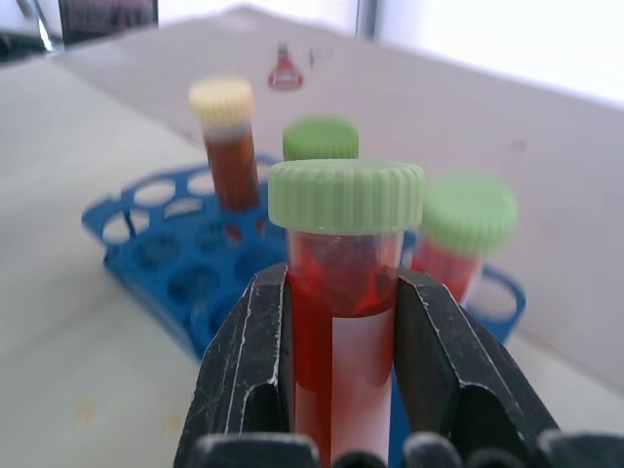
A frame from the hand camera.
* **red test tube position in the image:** (340,278)
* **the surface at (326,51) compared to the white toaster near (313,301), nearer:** Can't see any white toaster.
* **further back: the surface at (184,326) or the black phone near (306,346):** Not found.
